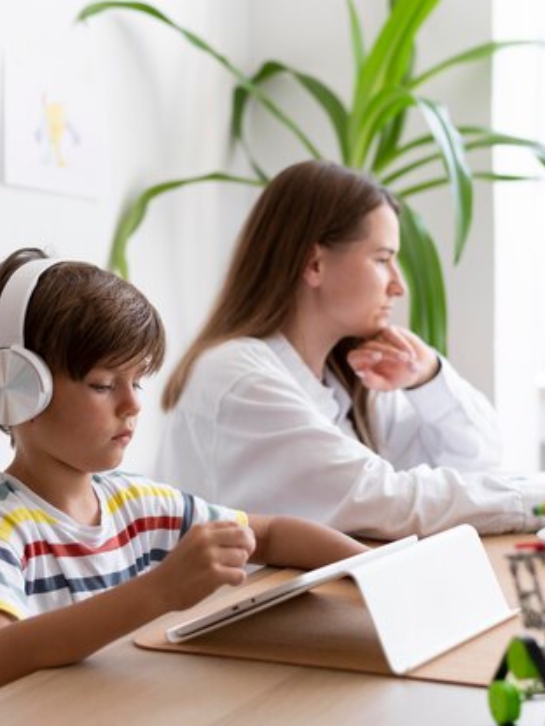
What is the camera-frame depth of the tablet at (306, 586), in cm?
128.9
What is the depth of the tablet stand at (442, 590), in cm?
127.5
